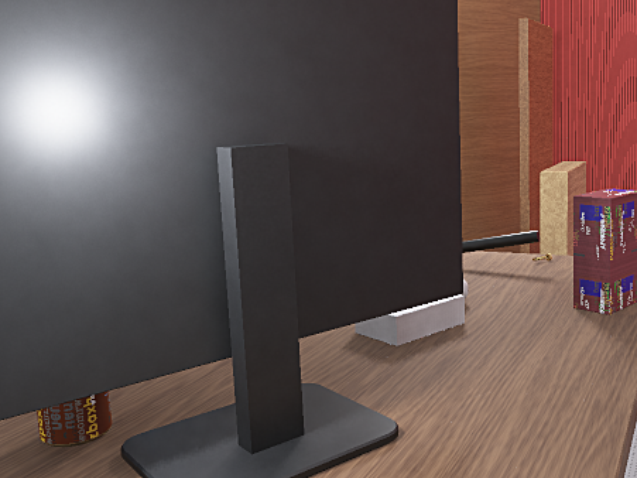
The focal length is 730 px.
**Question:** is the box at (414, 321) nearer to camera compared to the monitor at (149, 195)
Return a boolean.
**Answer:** False

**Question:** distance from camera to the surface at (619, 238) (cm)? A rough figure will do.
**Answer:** 101 cm.

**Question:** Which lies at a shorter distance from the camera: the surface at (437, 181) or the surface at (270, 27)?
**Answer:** The surface at (270, 27).

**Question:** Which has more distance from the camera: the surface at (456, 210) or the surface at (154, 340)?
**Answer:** The surface at (456, 210).

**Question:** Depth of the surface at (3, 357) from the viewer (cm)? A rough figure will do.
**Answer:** 56 cm.

